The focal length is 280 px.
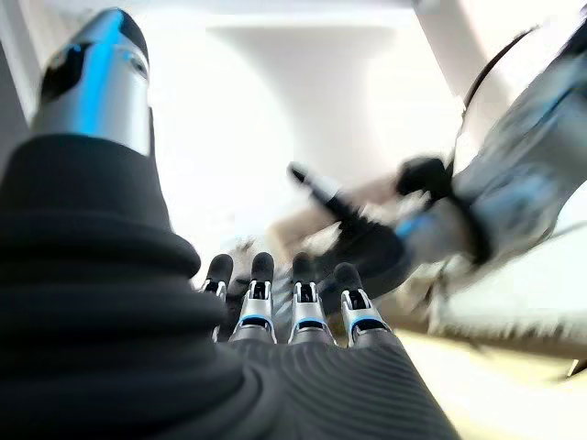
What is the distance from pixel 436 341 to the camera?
1.021 m

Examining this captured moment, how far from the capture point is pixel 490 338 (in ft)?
2.912

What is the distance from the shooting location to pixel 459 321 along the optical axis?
970mm

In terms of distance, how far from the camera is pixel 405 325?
3.583 ft

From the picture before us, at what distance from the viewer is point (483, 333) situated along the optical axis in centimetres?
90.4

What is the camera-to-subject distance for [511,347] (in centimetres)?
84.3

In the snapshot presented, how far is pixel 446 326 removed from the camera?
0.992 meters
